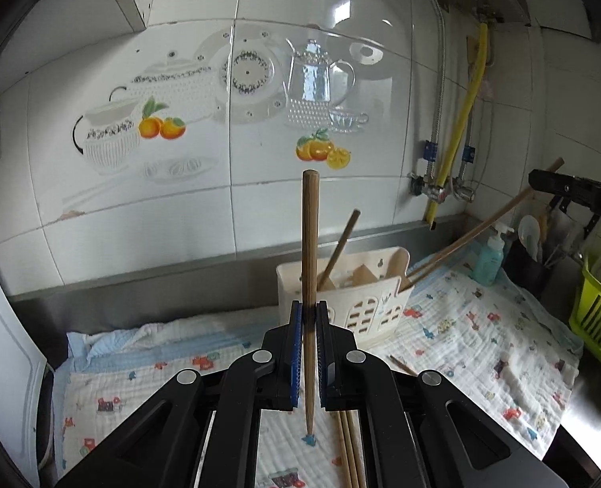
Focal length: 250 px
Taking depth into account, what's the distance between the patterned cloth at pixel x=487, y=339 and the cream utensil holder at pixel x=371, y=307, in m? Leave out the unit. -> 0.284
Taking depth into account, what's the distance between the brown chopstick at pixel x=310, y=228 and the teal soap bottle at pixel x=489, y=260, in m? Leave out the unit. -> 0.590
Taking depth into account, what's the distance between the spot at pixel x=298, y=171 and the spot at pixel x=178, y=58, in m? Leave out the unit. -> 0.253
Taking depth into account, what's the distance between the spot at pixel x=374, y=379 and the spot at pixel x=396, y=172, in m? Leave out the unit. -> 0.460
